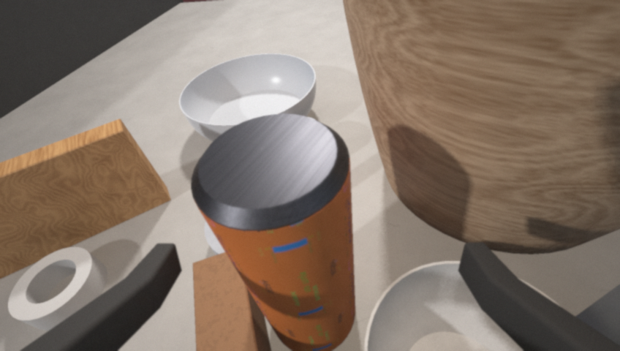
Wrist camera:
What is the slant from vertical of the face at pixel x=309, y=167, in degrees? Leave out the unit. 90
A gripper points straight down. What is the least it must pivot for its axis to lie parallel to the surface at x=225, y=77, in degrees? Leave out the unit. 14
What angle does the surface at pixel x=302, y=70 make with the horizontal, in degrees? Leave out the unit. 81
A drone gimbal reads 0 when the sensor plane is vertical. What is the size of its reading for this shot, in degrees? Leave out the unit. 45
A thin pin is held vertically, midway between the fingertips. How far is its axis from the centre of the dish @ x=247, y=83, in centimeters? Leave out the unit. 25
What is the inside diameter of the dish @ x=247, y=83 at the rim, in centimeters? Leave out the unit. 14
